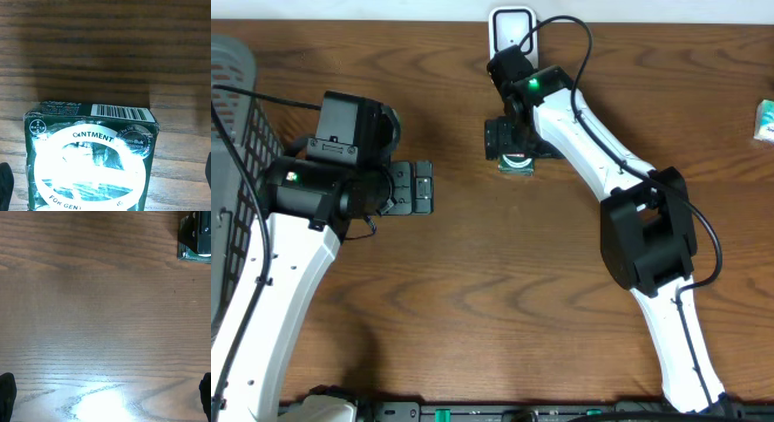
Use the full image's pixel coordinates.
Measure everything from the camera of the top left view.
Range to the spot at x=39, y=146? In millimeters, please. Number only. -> 86
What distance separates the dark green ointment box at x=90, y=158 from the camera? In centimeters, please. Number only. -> 8.6
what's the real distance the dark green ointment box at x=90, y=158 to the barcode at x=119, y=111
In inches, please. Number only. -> 1.1
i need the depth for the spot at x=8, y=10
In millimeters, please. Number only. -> 95
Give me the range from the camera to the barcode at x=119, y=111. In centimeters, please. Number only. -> 9.9
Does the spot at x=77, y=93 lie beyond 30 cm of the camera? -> No.
